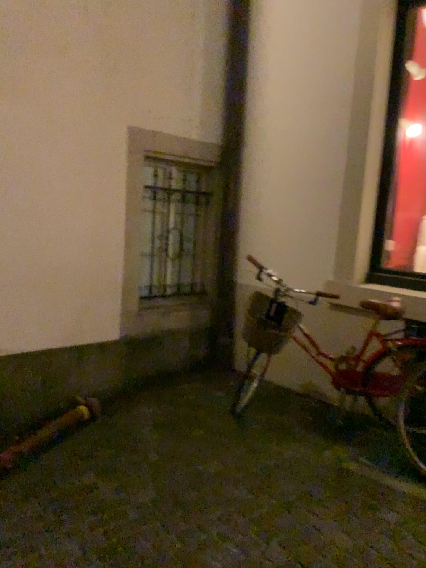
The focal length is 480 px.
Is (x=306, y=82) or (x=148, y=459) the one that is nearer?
(x=148, y=459)

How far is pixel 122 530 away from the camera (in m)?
2.11

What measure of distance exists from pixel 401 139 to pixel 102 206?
222 centimetres

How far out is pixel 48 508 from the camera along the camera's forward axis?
2.29 m

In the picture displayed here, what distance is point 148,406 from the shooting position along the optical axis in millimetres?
3473

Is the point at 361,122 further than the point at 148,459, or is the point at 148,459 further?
the point at 361,122

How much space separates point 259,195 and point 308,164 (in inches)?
20.9

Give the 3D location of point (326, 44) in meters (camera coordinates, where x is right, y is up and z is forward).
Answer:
(0.81, 1.65, 3.37)

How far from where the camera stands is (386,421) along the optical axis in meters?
3.02

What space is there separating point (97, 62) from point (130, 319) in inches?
72.8

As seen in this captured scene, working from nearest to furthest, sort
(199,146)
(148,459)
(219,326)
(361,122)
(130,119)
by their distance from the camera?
(148,459)
(361,122)
(130,119)
(199,146)
(219,326)

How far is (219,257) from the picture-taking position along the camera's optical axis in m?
4.19

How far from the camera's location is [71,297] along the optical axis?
3.32m

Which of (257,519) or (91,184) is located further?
(91,184)

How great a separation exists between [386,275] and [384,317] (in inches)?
15.3

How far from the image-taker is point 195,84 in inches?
149

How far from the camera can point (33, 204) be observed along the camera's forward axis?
3043 millimetres

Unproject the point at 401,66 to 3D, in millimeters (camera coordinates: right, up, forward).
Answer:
(1306, 1456, 3281)

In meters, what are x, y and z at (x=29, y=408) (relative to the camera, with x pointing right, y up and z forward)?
(-1.23, -0.87, 3.18)

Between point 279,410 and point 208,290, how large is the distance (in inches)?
51.9

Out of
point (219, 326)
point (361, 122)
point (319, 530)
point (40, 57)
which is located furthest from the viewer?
point (219, 326)

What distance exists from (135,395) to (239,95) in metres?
2.58

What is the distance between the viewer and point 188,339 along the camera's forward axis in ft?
13.4
